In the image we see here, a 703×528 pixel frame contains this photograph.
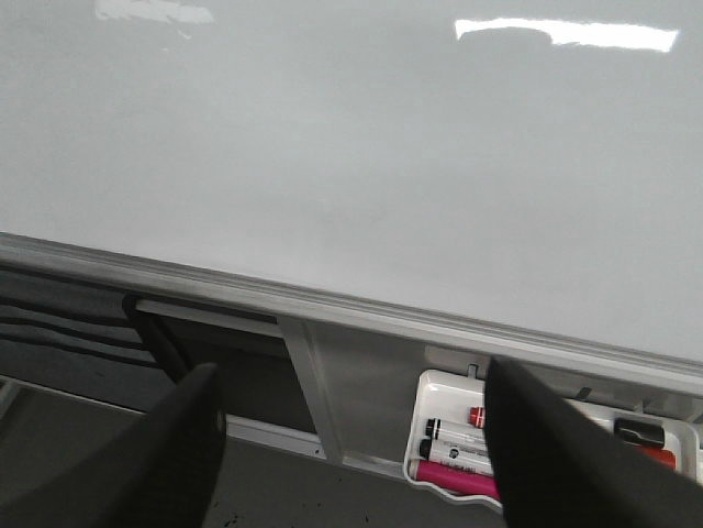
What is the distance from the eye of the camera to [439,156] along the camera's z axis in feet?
0.869

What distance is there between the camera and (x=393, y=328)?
30.1 cm

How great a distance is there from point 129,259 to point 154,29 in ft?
0.448

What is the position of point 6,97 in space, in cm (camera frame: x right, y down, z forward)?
(-20.5, -9.1, 31.8)

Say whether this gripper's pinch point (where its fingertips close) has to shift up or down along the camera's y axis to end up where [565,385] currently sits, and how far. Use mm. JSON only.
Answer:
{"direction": "down", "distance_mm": 64}

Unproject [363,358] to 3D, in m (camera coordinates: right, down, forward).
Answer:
(0.006, 0.084, 0.428)

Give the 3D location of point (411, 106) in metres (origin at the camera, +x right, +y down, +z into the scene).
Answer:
(0.027, -0.070, 0.260)

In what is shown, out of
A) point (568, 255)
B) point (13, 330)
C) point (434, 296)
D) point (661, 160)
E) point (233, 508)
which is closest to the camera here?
point (661, 160)

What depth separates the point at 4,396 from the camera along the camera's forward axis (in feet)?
3.630

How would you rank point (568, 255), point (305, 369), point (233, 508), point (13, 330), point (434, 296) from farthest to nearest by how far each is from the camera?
point (233, 508), point (13, 330), point (305, 369), point (434, 296), point (568, 255)

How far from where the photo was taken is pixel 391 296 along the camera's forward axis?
299 millimetres

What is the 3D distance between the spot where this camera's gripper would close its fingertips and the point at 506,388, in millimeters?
33

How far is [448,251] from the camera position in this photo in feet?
0.923

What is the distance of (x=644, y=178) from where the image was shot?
0.245 meters

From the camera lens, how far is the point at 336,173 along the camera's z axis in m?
0.282

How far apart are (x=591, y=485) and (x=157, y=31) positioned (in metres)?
0.288

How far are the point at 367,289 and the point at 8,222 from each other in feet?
0.785

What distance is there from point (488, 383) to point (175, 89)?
245 millimetres

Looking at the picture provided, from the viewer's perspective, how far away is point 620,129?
0.240m

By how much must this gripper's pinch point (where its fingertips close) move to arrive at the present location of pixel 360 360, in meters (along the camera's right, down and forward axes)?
(0.003, 0.055, 0.316)

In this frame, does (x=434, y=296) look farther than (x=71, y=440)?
No

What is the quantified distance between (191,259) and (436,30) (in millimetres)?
189

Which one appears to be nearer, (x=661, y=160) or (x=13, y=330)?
(x=661, y=160)

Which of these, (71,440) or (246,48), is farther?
(71,440)

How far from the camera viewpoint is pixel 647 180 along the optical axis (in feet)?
0.802

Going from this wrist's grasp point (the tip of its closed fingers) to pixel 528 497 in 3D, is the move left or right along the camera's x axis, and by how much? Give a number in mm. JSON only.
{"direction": "right", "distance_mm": 28}

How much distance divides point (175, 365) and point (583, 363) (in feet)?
1.306
